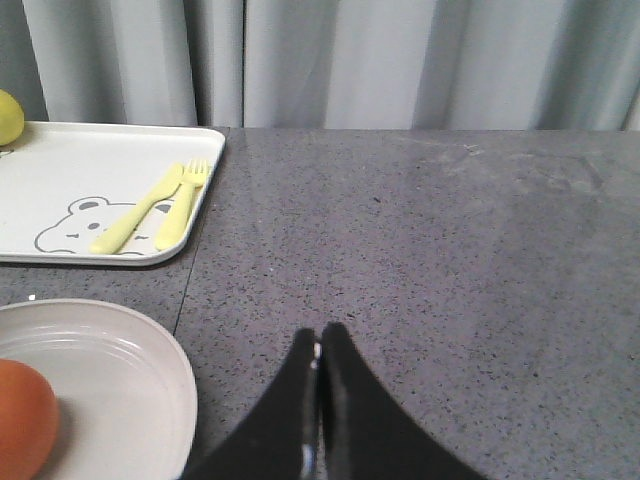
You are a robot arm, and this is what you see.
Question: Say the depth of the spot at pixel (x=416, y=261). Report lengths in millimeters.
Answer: The depth is 418 millimeters.

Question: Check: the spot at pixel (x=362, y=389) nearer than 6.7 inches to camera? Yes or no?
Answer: Yes

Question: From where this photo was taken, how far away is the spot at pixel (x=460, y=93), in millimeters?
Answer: 687 millimeters from the camera.

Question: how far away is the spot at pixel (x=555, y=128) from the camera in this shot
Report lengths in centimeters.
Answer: Roughly 70.4 centimeters.

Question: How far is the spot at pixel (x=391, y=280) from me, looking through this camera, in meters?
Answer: Looks like 0.396 meters.

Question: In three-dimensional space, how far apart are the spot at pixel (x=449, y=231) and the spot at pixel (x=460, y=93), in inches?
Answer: 12.0 inches or so.

